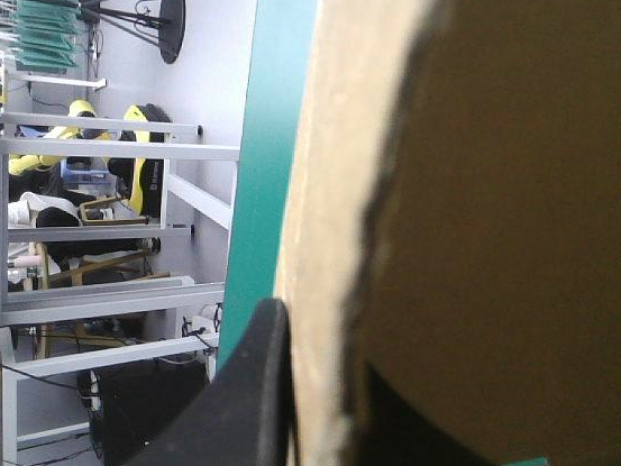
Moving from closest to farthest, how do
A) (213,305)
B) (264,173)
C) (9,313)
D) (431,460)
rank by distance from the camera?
(431,460) < (264,173) < (9,313) < (213,305)

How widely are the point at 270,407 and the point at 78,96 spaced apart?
5.534m

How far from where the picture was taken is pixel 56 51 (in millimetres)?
3649

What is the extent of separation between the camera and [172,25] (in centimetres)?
366.3

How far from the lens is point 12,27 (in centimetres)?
349.5

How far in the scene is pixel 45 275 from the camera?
11.623 feet

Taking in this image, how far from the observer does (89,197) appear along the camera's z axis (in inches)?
174.56

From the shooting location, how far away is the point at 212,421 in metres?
0.074

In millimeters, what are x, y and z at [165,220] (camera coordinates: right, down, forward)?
(-986, -84, 3749)

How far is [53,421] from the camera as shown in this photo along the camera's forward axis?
9.405 ft

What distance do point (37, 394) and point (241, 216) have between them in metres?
2.685

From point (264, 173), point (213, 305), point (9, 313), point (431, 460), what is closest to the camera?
point (431, 460)

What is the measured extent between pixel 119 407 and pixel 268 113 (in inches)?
93.86

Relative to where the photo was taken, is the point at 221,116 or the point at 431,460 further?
the point at 221,116

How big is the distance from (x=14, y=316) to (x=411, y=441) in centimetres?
228.7

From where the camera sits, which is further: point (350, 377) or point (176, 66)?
point (176, 66)

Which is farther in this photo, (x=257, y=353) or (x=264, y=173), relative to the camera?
(x=264, y=173)

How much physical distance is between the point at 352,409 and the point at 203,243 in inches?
133.78

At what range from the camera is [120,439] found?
8.560ft

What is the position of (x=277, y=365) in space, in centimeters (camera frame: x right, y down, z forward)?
(-0.5, 2.1, 9.0)

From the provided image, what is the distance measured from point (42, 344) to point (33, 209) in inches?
44.21

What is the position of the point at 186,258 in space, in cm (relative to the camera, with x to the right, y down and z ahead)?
(-81.9, 17.1, 367.4)

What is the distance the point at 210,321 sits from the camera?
283.1 centimetres
